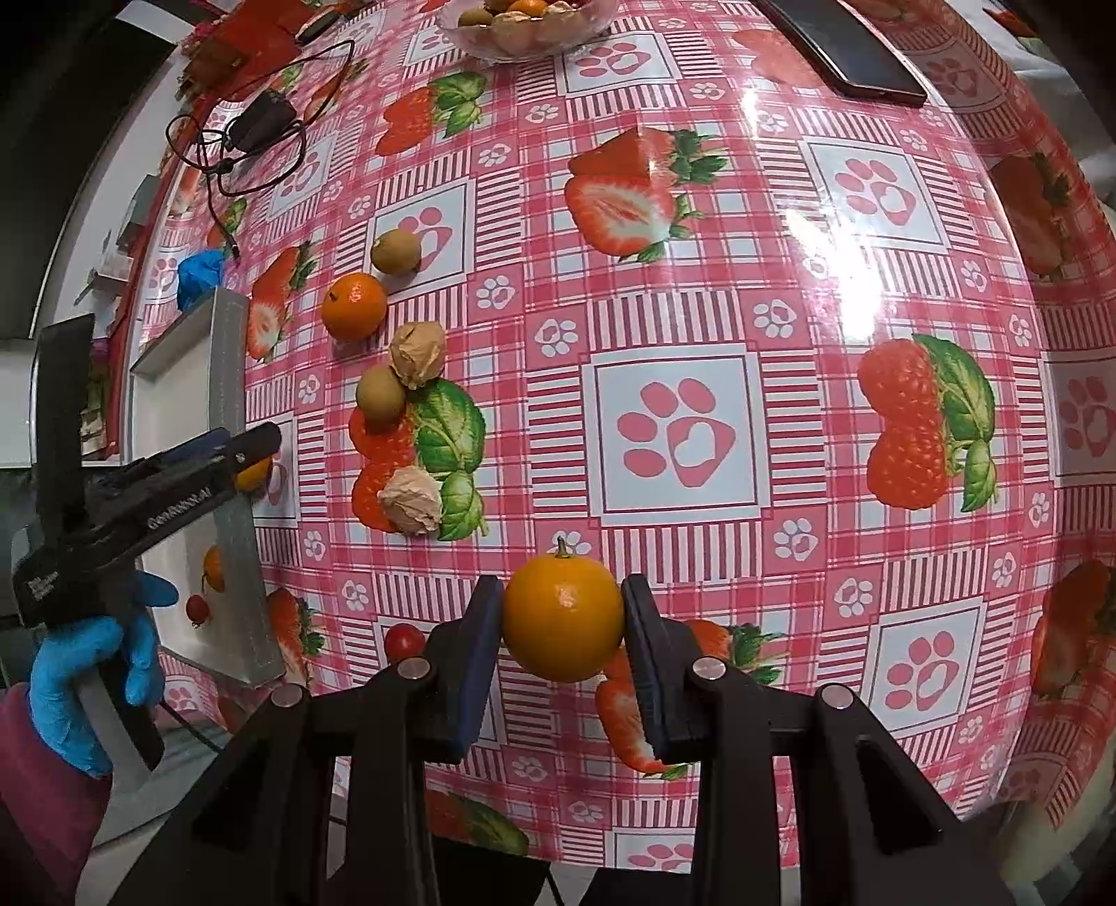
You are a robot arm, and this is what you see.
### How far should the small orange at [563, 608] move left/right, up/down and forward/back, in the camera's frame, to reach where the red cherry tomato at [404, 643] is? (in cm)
7.8 centimeters left, 5.0 centimeters down, 8.7 centimeters forward

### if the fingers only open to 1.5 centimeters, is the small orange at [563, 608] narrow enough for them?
no

